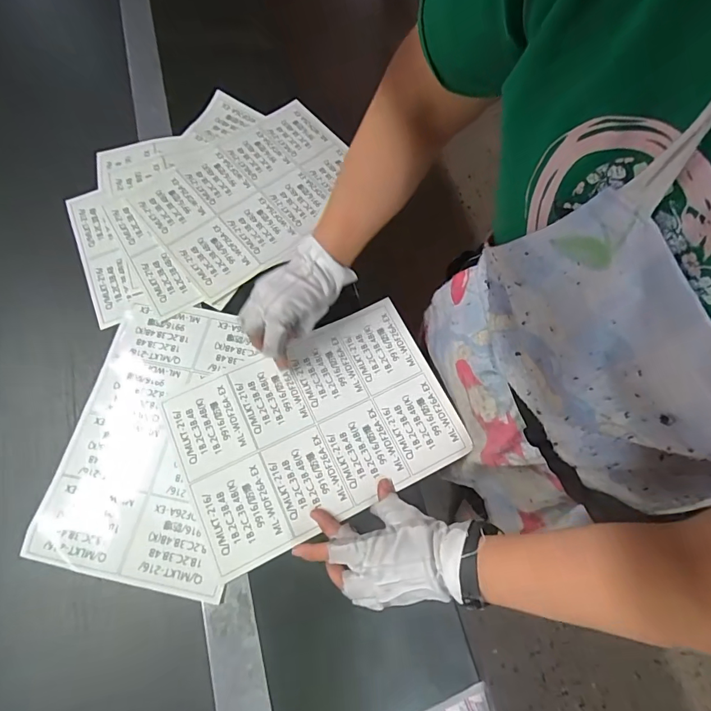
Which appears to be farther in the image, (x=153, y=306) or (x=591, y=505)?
(x=153, y=306)

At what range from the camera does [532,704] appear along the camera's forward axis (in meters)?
1.04

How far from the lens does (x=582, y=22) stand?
0.18 meters

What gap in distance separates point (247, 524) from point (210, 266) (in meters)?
0.31

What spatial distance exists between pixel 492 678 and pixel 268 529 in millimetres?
954

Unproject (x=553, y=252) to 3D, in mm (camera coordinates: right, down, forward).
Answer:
(105, -55, 230)

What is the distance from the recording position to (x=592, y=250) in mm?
213

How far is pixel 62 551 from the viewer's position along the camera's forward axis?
436 millimetres

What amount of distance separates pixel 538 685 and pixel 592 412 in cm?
113.9

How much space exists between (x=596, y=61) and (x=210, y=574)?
1.599ft

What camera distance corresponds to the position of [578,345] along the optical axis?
244 mm

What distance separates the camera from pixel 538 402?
297 mm

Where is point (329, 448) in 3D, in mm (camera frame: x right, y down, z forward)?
(-29, 103, 482)

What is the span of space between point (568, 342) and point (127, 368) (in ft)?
1.53

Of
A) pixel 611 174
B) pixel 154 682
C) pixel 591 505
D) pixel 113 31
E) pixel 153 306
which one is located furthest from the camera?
pixel 113 31

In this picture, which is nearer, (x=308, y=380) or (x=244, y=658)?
(x=244, y=658)

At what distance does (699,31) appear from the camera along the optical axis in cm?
15.6

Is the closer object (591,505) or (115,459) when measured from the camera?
(591,505)

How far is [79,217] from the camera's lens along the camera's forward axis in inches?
22.72

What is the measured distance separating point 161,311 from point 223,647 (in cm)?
36.6

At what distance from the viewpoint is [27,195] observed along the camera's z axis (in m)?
1.16

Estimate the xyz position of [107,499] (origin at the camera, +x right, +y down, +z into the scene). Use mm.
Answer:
(-258, 149, 454)

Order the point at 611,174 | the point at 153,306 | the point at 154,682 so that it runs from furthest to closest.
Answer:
1. the point at 154,682
2. the point at 153,306
3. the point at 611,174
